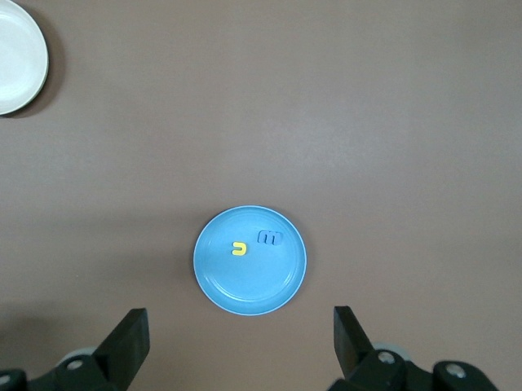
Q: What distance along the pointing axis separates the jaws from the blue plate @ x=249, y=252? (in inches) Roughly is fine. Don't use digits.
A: sixteen inches
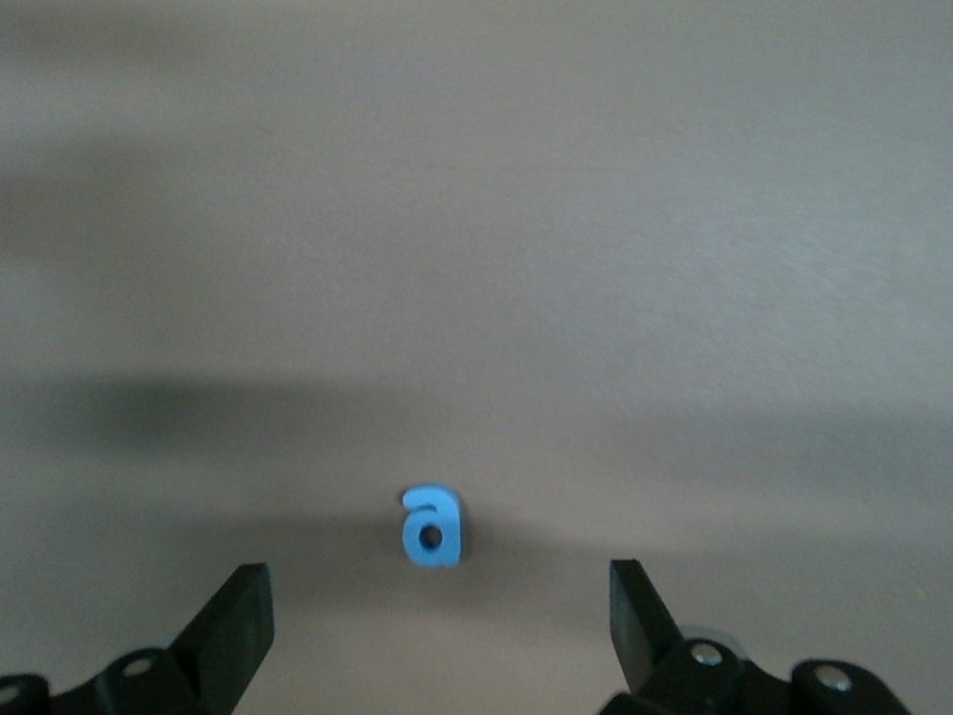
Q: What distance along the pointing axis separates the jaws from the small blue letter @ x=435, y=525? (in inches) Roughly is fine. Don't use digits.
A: three inches
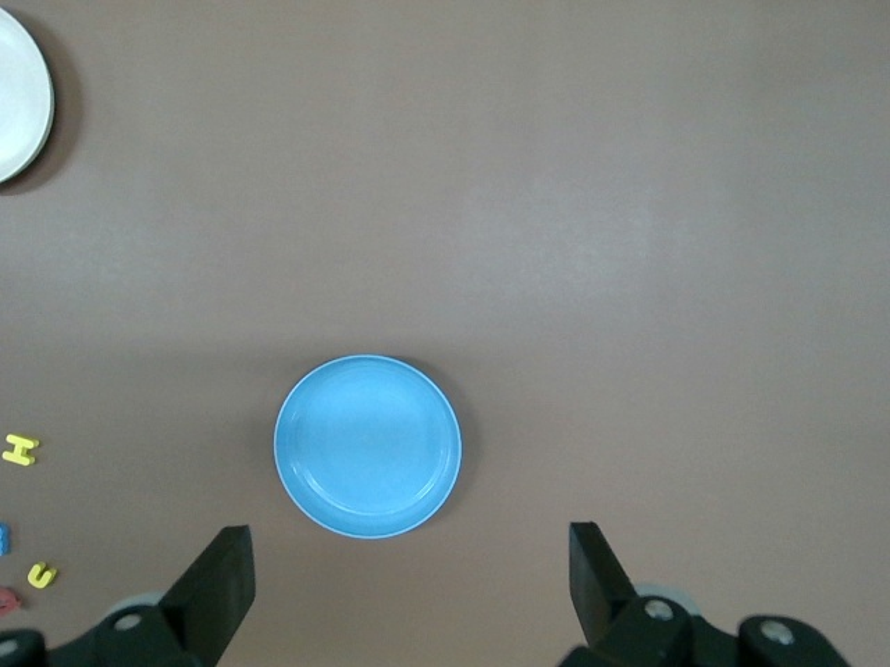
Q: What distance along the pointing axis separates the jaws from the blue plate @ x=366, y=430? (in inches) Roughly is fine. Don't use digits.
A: sixteen inches
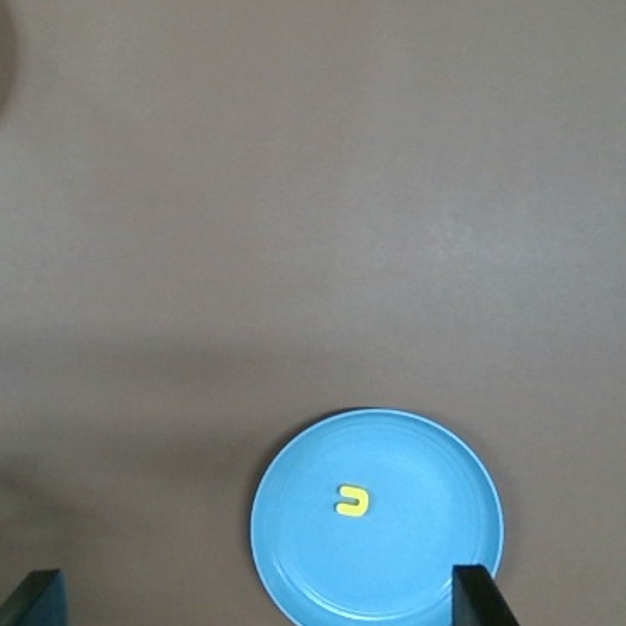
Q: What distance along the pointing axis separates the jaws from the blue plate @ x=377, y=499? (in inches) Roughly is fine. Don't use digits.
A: fourteen inches
